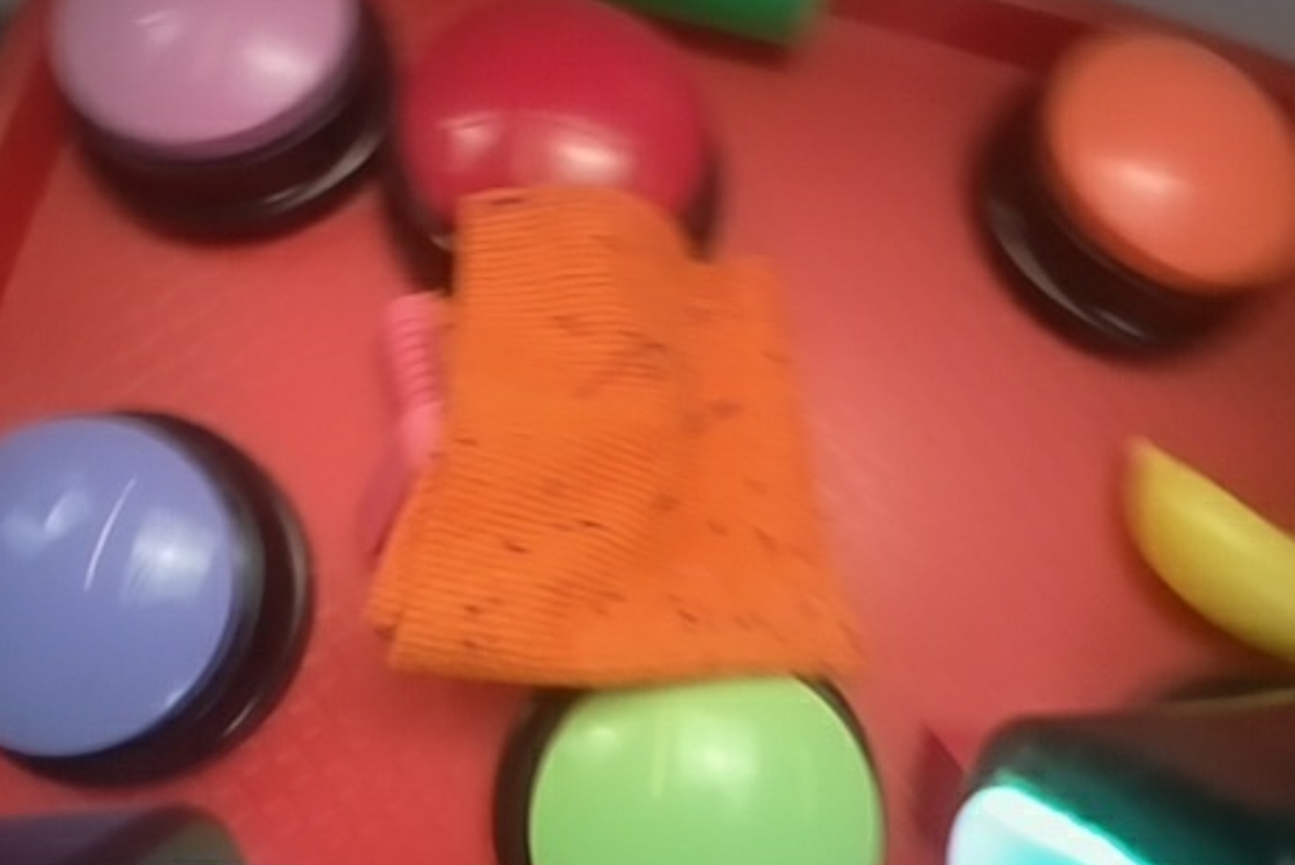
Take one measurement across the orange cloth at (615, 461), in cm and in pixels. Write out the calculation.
True span ≈ 10.2 cm
Opposite edges: (615, 191), (615, 684)
Apparent span = 684 − 191 = 493 px
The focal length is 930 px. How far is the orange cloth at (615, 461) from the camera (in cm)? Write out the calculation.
Depth = focal length × true span / apparent span = 930 × 10.2 / 493 = 19.2 cm
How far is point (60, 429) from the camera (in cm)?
18.8
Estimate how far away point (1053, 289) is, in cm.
23.4
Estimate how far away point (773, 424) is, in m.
0.206
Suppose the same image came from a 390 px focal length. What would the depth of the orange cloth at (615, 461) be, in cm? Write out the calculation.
Depth = focal length × true span / apparent span = 390 × 10.2 / 493 = 8.1 cm
